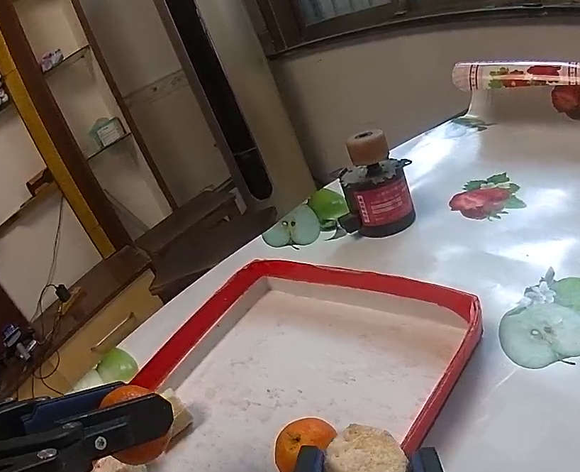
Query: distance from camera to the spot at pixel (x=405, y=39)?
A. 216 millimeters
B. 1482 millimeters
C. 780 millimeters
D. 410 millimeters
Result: B
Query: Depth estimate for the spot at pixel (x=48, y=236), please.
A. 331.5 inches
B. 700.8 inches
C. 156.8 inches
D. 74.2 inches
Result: D
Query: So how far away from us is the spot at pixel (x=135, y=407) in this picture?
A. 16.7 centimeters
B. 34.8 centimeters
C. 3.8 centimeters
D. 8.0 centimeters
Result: A
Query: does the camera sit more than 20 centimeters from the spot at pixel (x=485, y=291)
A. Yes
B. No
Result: A
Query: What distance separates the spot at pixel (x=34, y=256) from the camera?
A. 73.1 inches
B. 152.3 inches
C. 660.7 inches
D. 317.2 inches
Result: A
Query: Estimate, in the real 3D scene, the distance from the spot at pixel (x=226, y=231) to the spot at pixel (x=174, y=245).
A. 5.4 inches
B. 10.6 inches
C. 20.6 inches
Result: B
